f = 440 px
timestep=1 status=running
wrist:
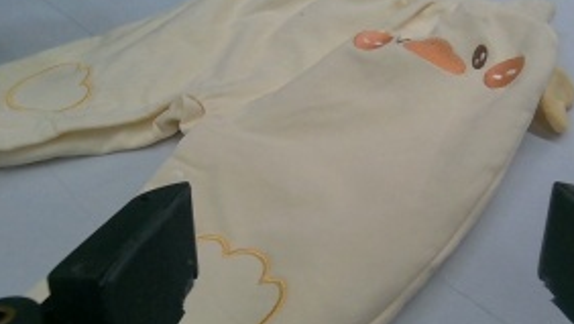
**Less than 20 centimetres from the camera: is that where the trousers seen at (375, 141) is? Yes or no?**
no

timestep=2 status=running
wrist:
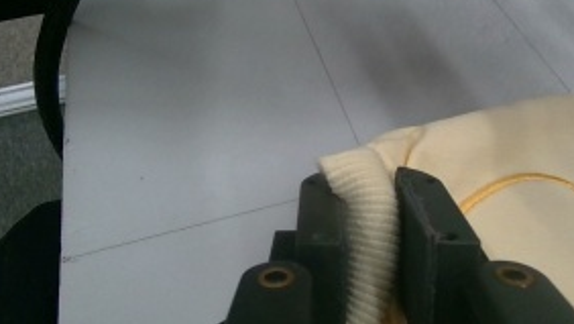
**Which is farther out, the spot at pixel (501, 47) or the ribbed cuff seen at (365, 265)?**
the spot at pixel (501, 47)

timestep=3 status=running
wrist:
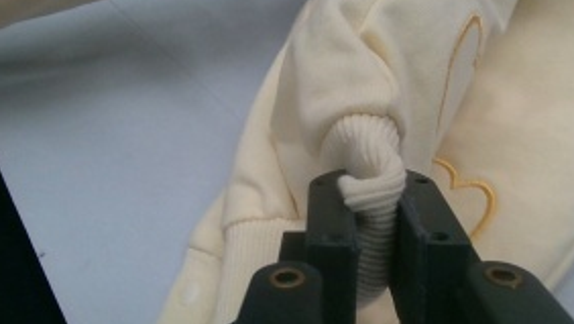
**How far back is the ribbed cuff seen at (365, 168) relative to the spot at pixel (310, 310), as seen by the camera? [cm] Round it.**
3 centimetres

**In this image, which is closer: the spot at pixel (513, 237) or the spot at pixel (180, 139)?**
the spot at pixel (513, 237)

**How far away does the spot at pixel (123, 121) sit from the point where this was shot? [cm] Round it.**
25 centimetres

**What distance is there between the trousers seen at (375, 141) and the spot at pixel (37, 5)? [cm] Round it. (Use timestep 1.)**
39 centimetres

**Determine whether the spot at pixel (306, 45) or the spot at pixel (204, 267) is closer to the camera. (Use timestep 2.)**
the spot at pixel (204, 267)

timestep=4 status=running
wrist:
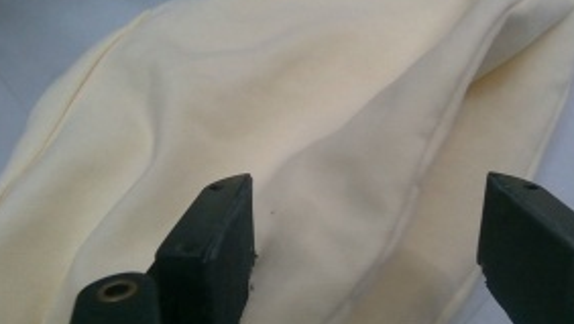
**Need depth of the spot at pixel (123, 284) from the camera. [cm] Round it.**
7 centimetres

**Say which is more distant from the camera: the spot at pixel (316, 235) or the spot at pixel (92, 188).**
the spot at pixel (92, 188)

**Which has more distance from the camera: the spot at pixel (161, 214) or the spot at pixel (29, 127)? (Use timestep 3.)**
the spot at pixel (29, 127)

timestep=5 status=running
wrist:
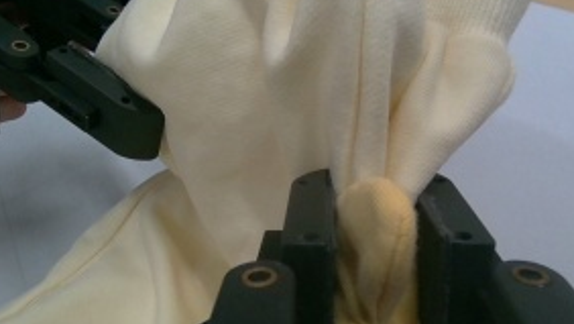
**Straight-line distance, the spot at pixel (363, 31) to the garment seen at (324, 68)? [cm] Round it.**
1 centimetre

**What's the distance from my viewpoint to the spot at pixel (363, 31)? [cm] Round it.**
9 centimetres

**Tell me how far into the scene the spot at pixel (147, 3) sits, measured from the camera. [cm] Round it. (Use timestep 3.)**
32 centimetres

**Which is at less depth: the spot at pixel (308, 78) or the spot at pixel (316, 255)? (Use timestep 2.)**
the spot at pixel (316, 255)

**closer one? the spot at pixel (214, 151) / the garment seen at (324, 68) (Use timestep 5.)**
the garment seen at (324, 68)

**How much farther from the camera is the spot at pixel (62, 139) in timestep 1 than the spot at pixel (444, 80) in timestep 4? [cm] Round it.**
14 centimetres

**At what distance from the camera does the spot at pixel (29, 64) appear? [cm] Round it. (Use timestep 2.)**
117 centimetres

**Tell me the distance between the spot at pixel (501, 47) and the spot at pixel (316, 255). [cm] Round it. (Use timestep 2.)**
17 centimetres

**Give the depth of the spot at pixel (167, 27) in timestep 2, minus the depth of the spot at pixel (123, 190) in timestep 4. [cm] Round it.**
5 centimetres

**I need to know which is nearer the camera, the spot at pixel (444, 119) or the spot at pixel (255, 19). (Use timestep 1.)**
the spot at pixel (444, 119)

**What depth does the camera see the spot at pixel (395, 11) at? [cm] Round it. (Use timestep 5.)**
9 centimetres

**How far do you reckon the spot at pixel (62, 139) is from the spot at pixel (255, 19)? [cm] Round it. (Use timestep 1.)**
17 centimetres

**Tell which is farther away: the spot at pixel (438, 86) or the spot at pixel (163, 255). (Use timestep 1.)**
the spot at pixel (438, 86)

